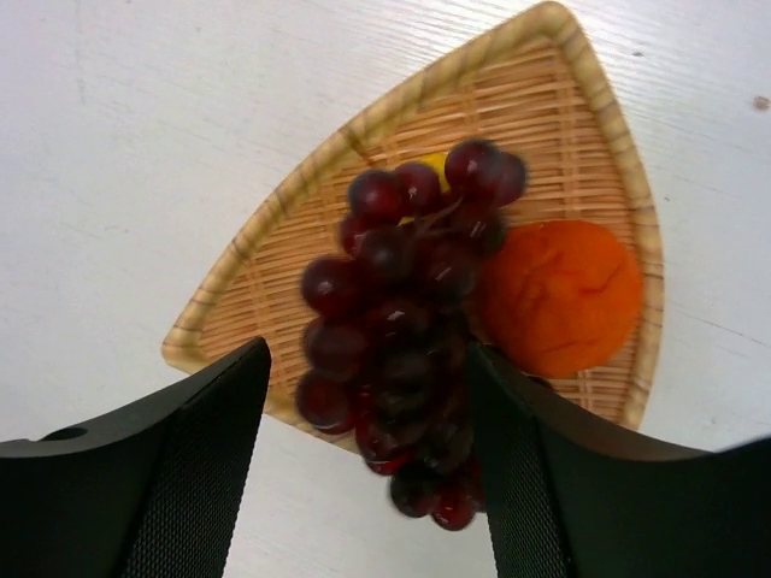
The gripper must shift which way to line up with the dark red grapes at [399, 301], left or right? Answer in a sentence.
Aligning the TCP with the dark red grapes at [399, 301] requires a shift to the right.

Relative to the hand, does the light-brown woven fruit bowl at [277, 230] fall on the left or right? Answer in a sentence.
The light-brown woven fruit bowl at [277, 230] is positioned to the gripper's left.

